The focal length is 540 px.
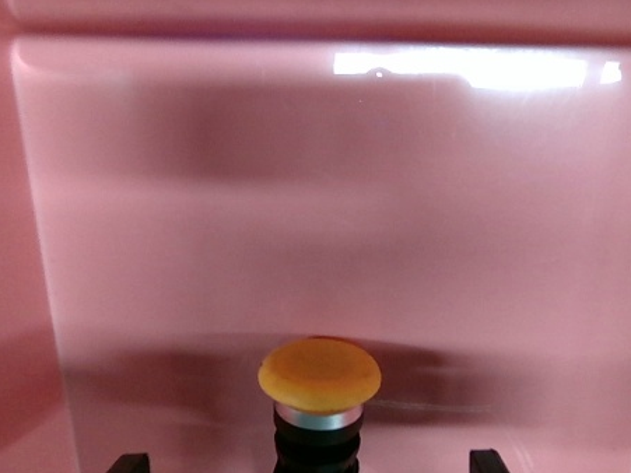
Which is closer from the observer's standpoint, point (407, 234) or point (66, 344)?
point (407, 234)

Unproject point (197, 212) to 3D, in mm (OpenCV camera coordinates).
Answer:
(-39, -8, 184)

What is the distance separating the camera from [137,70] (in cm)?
17.4

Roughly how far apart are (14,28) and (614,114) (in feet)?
0.61

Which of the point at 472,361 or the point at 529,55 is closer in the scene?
the point at 529,55

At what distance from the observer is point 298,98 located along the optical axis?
0.17 meters

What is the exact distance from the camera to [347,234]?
179 millimetres

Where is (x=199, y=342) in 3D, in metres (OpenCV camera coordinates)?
(-0.042, 0.038, 0.197)

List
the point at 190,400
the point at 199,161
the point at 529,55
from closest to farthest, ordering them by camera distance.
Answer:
1. the point at 529,55
2. the point at 199,161
3. the point at 190,400

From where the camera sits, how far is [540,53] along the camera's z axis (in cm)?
15.8

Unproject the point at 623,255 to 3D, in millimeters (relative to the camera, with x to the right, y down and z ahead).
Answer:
(99, 6, 167)

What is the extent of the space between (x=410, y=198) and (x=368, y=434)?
0.09 m

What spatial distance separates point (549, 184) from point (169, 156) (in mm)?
121

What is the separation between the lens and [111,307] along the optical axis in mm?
198

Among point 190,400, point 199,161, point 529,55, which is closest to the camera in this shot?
point 529,55

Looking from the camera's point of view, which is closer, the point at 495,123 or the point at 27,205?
the point at 495,123

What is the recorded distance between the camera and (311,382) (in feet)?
0.57

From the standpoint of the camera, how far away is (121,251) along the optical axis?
0.627ft

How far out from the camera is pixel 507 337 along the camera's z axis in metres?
0.18

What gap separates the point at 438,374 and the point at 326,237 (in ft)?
0.21

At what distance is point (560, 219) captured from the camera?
167mm

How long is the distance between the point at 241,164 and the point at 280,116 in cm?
2.0

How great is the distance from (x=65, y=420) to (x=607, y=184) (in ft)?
0.70
